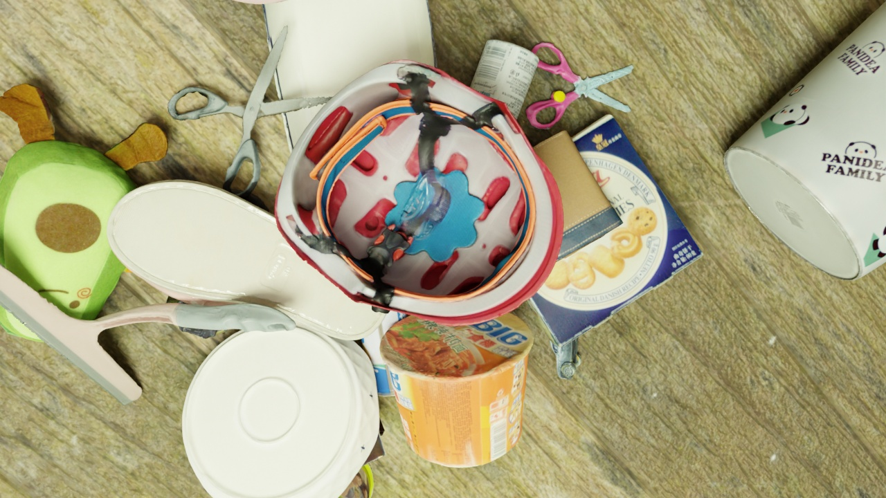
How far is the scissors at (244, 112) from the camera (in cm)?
62.4
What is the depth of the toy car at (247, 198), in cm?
65.7
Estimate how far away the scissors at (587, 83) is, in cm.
68.8
